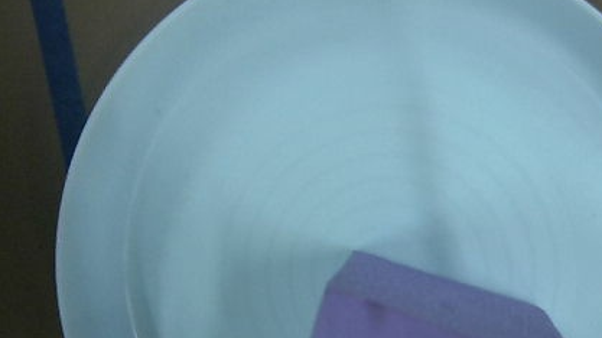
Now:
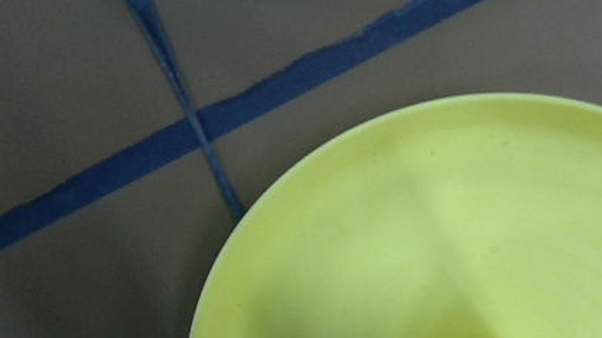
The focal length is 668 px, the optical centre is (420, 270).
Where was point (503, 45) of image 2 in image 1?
out of view
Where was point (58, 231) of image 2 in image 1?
out of view
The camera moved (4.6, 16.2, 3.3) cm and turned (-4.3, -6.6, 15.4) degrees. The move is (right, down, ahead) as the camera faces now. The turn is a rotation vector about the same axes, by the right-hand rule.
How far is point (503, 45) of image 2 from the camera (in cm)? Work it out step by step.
Match in image 1: out of view, so can't triangulate
Depth ≈ 19.4 cm
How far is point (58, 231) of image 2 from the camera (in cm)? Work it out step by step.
Match in image 1: out of view, so can't triangulate
Depth ≈ 22.0 cm
